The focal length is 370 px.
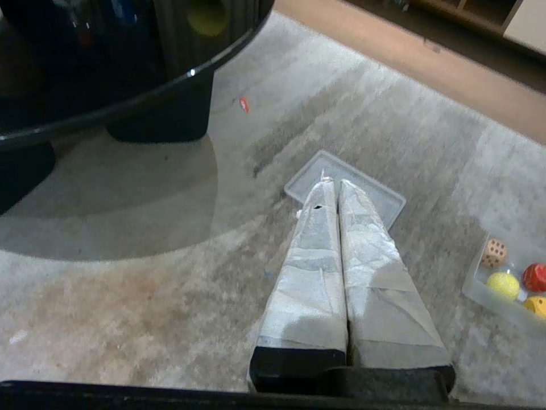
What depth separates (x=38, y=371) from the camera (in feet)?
2.15

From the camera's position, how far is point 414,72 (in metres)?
1.31

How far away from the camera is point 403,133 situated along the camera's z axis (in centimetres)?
109.4

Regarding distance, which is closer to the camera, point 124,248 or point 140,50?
point 140,50

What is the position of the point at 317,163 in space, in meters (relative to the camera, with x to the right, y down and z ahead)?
(0.121, -0.109, 0.982)

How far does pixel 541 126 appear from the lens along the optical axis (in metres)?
1.18

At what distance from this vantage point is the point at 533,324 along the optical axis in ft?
2.37

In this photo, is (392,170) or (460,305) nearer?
(460,305)

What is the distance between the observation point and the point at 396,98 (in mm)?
1197

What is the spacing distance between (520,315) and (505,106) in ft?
2.69

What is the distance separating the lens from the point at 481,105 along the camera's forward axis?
1225mm

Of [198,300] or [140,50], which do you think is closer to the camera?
[140,50]

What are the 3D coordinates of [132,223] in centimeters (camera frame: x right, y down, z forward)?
(-31.0, 4.2, 84.1)

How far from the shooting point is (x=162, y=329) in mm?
707

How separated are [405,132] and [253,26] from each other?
0.69m

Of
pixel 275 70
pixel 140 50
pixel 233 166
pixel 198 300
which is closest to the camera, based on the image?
pixel 140 50

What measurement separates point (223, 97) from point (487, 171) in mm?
807

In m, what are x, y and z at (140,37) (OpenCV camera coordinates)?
(-0.180, -0.227, 0.518)

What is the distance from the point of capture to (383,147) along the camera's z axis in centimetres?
104.8

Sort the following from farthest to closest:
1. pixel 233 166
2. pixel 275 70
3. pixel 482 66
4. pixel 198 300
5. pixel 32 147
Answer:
1. pixel 482 66
2. pixel 275 70
3. pixel 233 166
4. pixel 32 147
5. pixel 198 300

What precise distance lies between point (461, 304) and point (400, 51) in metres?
1.01

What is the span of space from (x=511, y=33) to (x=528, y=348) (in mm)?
1143

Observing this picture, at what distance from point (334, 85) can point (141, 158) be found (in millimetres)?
649
